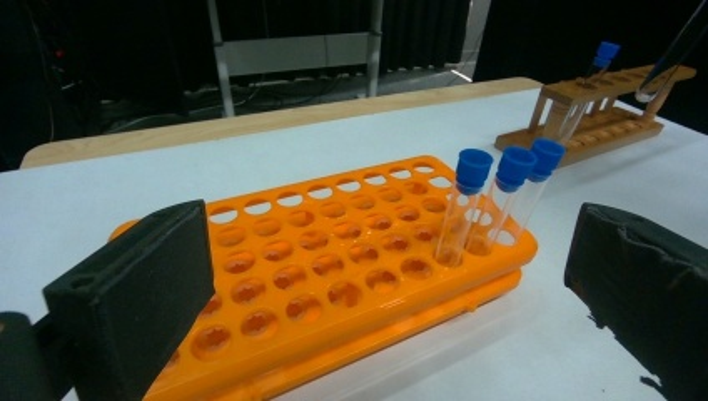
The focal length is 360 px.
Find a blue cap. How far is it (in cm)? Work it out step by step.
Position in the image: (475, 161)
Endpoints: (467, 195), (477, 149)
Span in pixels = √((477 - 467)² + (195 - 149)²) = 47 px
Real span ≈ 2.3 cm
Distance = focal length · real span / span in pixels = 360 · 2.3 / 47 = 17.6 cm
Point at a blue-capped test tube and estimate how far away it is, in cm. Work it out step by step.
Position in the image: (550, 151)
Endpoints: (507, 231), (552, 141)
Span in pixels = √((552 - 507)² + (231 - 141)²) = 101 px
Real span ≈ 5.7 cm
Distance = focal length · real span / span in pixels = 360 · 5.7 / 101 = 20.3 cm
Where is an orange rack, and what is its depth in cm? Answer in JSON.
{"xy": [333, 284], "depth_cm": 19.5}
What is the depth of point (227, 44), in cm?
156.4
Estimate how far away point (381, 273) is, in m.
0.206
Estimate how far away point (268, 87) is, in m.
2.156
